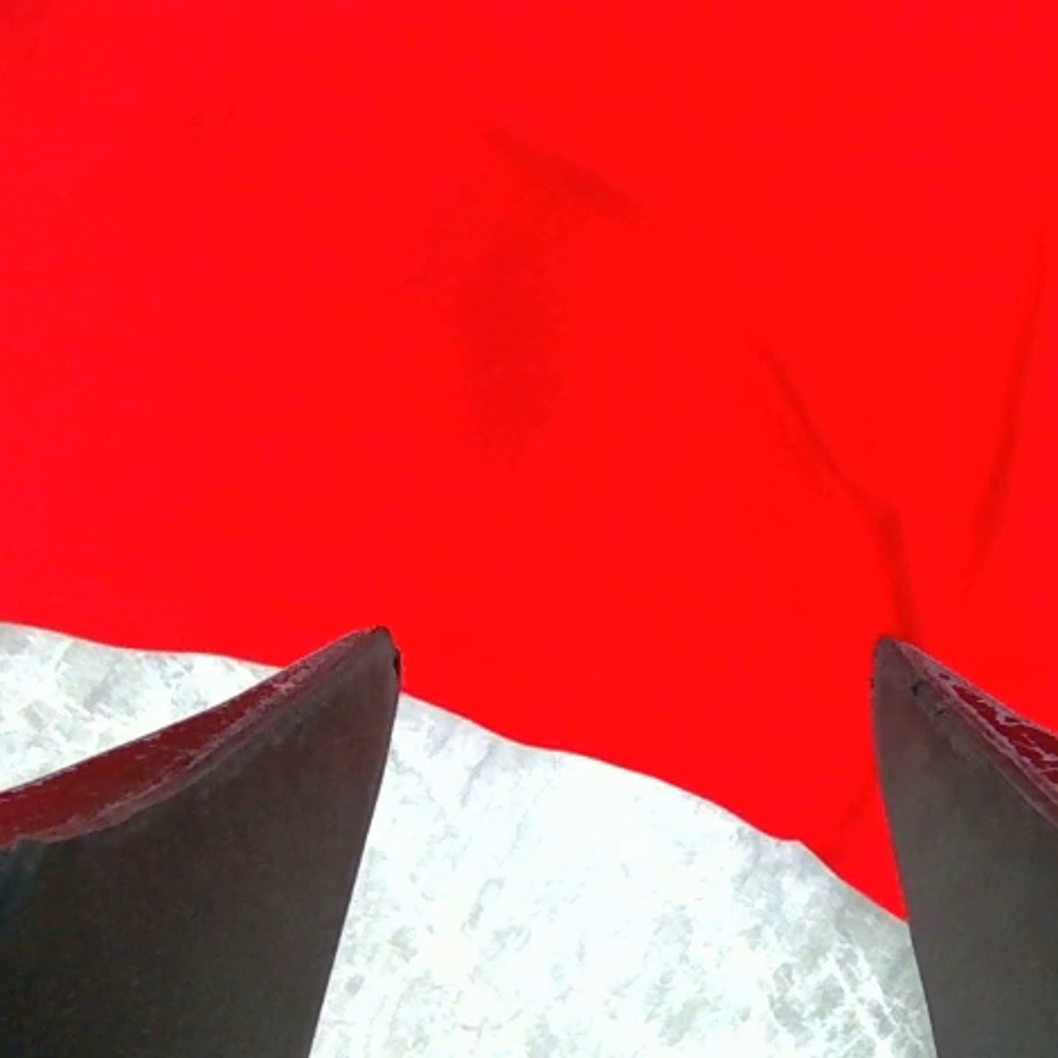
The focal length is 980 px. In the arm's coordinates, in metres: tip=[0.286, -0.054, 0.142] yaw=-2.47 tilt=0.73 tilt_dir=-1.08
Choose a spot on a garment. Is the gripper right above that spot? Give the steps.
Garment: at (656, 347)
Where the gripper would land: (577, 527)
Error right in the image ≈ 0.022 m
Error up in the image ≈ 0.050 m
Image right, in the arm's axes = (cos(yaw), sin(yaw)) = (cos(-2.47), sin(-2.47)) = (-0.783, -0.622)
Image up, in the arm's axes = (-sin(yaw), cos(yaw)) = (0.622, -0.783)
Move = error right × image right + error up × image up = 0.022 × (-0.783, -0.622) + 0.050 × (0.622, -0.783) = (0.014, -0.053) m
New position = tip + move = (0.286, -0.054) + (0.014, -0.053) = (0.300, -0.107) m
Length of the move = √(0.014² + (-0.053)²) = 0.055 m
Lined up (within 0.02 m)? 0.055 ≥ 0.02, so no
